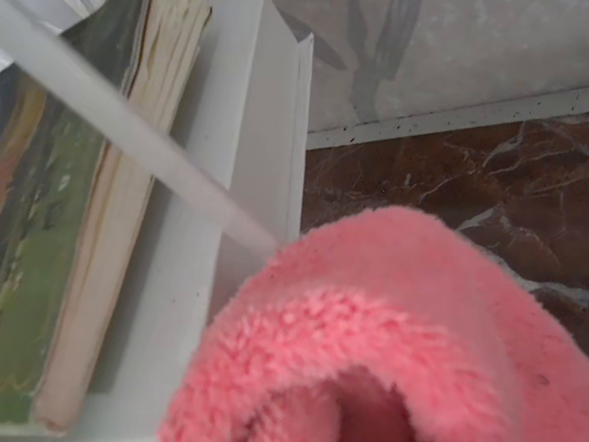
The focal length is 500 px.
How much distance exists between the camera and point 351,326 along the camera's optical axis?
71 millimetres

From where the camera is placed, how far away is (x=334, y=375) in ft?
0.242

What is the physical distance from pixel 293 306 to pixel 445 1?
312 mm

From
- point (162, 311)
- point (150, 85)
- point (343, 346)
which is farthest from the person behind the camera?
point (150, 85)

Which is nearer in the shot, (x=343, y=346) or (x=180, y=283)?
(x=343, y=346)

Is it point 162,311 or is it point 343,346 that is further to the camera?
point 162,311

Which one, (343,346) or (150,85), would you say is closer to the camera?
(343,346)

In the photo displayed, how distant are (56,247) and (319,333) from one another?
88 mm

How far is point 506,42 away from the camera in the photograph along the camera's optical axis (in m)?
0.345

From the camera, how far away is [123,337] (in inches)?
4.96

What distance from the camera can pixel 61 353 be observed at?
11.1 centimetres

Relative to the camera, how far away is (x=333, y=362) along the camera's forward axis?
7.1 cm

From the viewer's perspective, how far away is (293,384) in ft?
0.236

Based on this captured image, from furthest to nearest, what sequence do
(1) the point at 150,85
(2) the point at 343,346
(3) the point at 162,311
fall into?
(1) the point at 150,85 → (3) the point at 162,311 → (2) the point at 343,346

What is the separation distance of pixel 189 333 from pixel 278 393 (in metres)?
0.049

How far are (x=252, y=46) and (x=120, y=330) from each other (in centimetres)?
9.4

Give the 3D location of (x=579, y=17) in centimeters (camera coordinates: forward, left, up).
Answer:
(31.6, -16.8, 11.2)

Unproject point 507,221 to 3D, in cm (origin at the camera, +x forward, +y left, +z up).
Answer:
(31.6, -12.8, -0.1)

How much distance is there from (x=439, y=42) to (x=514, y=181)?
0.106m

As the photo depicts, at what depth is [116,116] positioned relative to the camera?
8.4 cm

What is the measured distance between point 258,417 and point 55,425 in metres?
0.060

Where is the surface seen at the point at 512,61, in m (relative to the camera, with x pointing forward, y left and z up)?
(0.355, -0.146, 0.100)

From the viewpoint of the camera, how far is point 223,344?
0.241 ft
